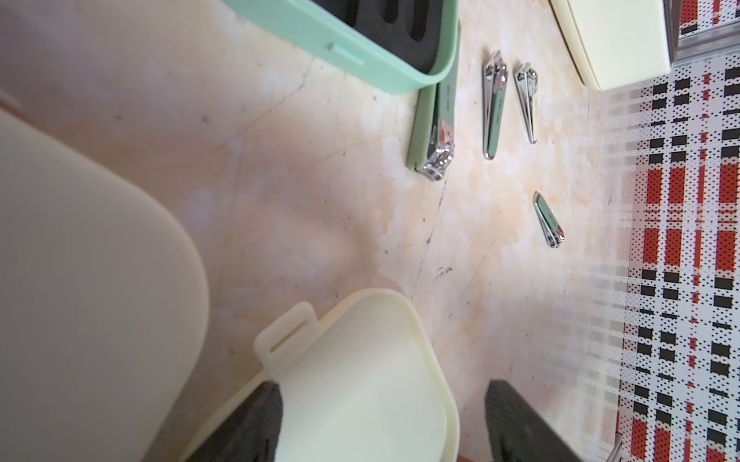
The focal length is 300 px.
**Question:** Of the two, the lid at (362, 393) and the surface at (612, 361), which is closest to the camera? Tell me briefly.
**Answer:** Looks like the lid at (362, 393).

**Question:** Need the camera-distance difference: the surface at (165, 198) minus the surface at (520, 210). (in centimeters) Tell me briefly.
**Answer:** Something like -14.8 centimeters.

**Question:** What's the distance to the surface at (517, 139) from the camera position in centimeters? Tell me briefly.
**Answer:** About 21.8 centimeters.

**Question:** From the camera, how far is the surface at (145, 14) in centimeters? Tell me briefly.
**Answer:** Around 7.5 centimeters.

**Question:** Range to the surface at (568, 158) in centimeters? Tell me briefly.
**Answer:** Around 30.0 centimeters.

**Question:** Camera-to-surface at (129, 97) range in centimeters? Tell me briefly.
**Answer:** 7.4 centimeters, roughly.

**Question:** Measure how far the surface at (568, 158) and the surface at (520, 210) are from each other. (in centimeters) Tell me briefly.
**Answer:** About 12.6 centimeters apart.

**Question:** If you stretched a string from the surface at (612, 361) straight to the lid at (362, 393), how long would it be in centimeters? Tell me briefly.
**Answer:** I'd say 56.5 centimeters.

